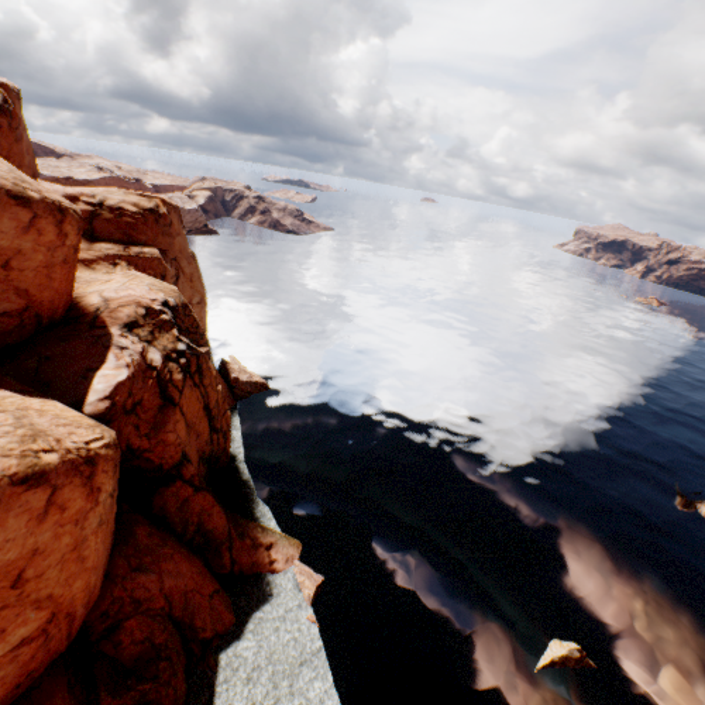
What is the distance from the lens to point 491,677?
2861 centimetres

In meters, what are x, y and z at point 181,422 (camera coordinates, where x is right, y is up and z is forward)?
(-10.98, -4.40, 28.92)

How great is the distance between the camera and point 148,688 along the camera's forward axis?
817 inches

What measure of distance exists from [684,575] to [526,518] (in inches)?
484

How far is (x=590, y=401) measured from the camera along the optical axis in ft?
218

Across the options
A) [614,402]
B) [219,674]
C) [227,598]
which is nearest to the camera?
[219,674]

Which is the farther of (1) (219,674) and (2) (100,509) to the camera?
(1) (219,674)

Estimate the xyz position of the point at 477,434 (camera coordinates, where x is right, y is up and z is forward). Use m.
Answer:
(14.11, -9.21, 52.75)

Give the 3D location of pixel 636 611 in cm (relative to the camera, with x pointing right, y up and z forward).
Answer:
(2049, -1856, 3500)

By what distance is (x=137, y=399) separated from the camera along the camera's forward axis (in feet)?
84.8

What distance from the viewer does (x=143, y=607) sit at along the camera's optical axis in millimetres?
22617

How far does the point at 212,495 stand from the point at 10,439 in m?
14.8

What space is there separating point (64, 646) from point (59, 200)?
23.5m

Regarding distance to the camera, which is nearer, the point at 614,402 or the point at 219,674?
the point at 219,674

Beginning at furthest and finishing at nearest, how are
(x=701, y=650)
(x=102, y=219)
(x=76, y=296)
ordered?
1. (x=102, y=219)
2. (x=701, y=650)
3. (x=76, y=296)

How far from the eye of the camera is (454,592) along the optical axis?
33409mm

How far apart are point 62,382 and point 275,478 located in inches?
807

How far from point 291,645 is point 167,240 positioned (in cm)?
3907

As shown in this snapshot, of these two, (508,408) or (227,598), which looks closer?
(227,598)

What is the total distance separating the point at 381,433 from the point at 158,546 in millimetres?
27984

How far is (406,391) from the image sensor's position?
195 ft

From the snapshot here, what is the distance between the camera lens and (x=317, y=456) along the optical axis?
1736 inches

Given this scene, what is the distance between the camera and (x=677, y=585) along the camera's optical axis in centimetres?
3797
